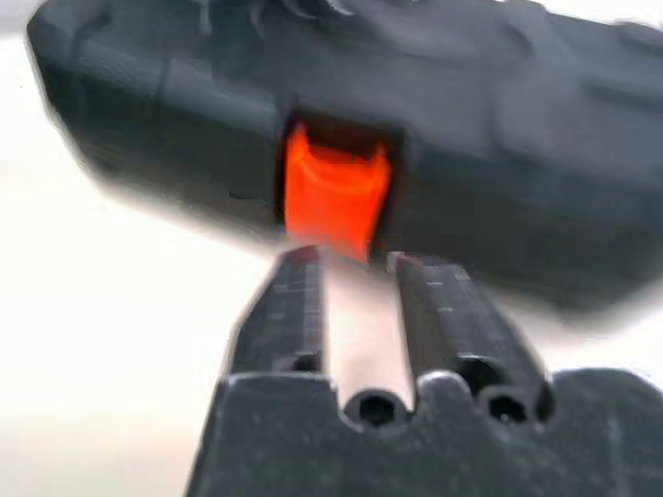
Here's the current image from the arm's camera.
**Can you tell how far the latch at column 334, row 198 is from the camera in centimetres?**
Approx. 12.2 cm

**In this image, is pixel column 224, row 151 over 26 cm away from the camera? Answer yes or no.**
No

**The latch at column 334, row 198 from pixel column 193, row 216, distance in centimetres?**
Approx. 7.2 cm

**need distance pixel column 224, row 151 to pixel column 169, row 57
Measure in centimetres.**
Approx. 3.1 cm

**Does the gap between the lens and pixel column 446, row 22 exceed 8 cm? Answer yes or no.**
Yes

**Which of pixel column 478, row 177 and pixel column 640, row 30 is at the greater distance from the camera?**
Pixel column 640, row 30

